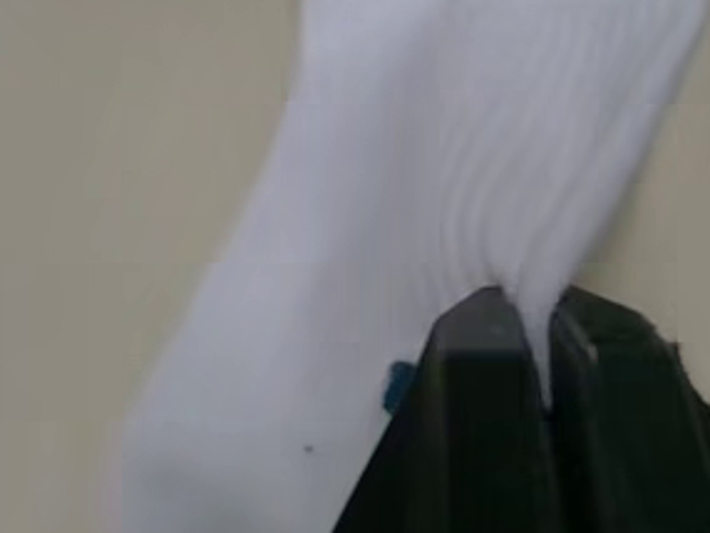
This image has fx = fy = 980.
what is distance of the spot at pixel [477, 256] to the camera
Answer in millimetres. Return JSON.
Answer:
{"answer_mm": 97}
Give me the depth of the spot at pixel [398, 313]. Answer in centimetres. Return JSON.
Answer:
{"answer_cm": 11.1}
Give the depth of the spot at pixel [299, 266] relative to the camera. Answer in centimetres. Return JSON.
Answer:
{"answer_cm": 12.9}
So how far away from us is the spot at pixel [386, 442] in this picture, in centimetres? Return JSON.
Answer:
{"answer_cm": 7.6}
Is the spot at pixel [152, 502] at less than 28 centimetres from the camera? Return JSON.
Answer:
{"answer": true}
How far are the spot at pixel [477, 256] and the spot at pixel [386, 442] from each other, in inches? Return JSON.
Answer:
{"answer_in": 1.1}
